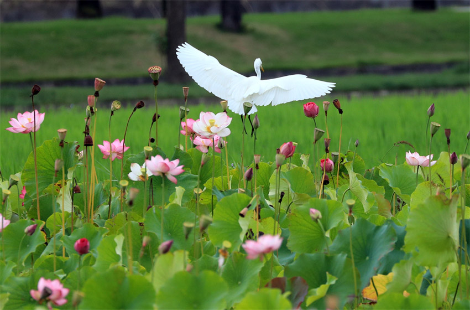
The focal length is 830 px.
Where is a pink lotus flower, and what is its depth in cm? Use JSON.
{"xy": [26, 122], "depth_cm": 427.0}
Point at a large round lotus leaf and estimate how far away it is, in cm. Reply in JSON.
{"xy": [46, 166], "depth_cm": 462.1}
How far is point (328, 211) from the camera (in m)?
3.799
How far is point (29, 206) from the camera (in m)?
4.582
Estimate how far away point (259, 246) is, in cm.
306.0
